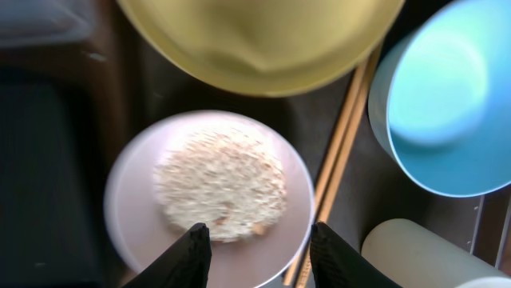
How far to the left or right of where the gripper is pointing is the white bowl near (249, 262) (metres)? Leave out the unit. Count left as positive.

0.005

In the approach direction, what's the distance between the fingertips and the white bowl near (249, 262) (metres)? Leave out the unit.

0.060

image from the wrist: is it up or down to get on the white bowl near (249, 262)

down

